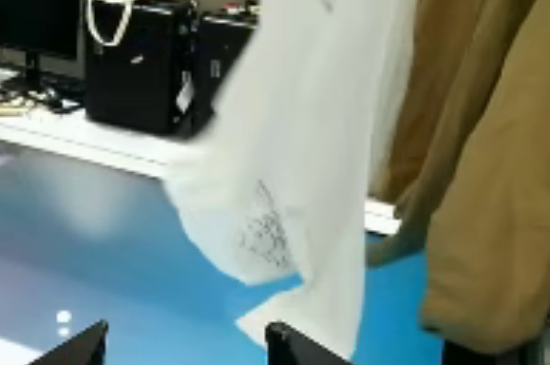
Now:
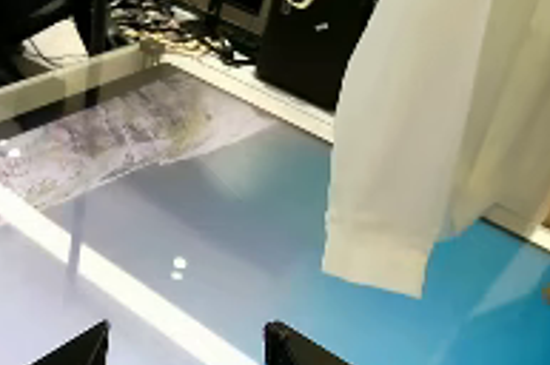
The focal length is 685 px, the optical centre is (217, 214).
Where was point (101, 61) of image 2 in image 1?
out of view
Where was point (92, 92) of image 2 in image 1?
out of view
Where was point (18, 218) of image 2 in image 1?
out of view
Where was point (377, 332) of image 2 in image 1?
out of view
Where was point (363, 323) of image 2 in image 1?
out of view
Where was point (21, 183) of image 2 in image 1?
out of view
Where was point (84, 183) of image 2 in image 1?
out of view
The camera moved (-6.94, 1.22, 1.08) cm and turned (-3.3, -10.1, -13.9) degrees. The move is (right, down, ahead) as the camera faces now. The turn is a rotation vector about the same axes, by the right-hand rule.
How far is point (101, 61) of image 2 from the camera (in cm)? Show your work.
Same point in image 1: out of view, so can't triangulate
Estimated depth ~ 105.3 cm
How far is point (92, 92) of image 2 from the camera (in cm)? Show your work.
Same point in image 1: out of view, so can't triangulate
Estimated depth ~ 101.6 cm
